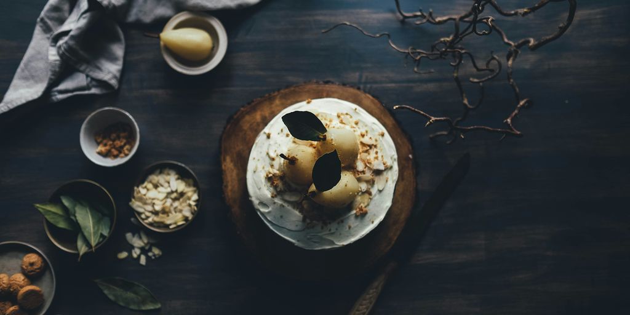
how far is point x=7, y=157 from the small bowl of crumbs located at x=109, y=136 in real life 15.4 cm
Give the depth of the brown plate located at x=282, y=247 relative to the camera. 91.2 cm
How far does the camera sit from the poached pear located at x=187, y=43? 91.8 cm
